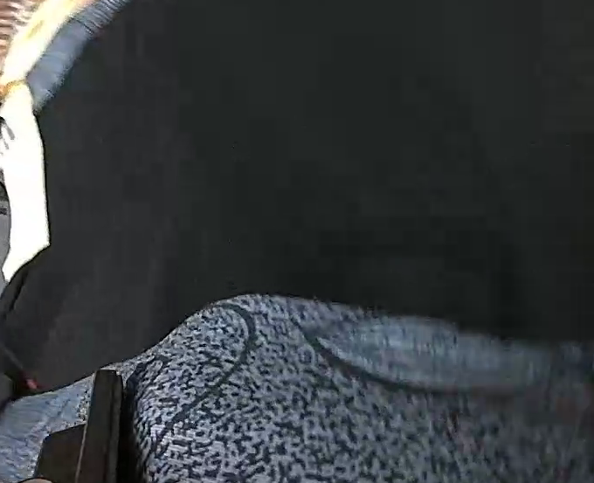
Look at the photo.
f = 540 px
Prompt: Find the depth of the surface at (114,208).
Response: 32.8 cm.

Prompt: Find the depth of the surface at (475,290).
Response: 17.5 cm.

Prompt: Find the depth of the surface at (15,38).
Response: 40.1 cm.

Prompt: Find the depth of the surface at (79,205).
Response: 36.3 cm.

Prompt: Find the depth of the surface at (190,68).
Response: 26.9 cm.

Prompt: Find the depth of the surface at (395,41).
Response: 19.1 cm.

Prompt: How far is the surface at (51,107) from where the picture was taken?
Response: 38.7 cm.

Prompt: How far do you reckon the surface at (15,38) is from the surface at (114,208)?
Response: 21.4 cm.

